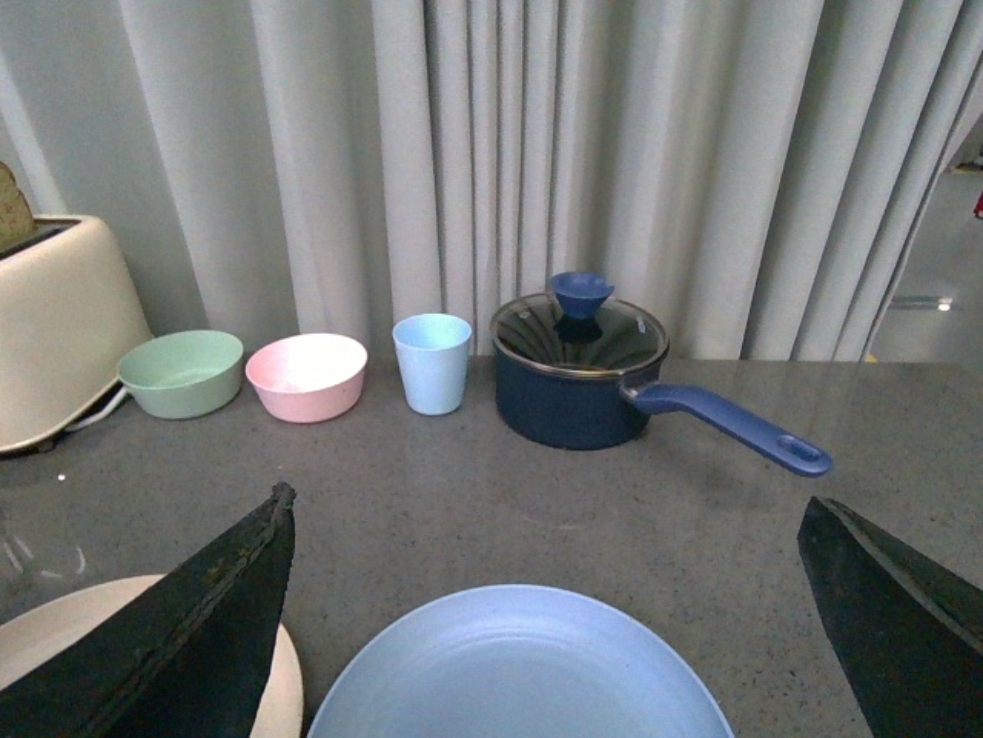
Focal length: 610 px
* **required lateral move for the white plate near (52, 626):** Left
* **lateral move to align with the pot near (578, 385):** 6.5 centimetres right
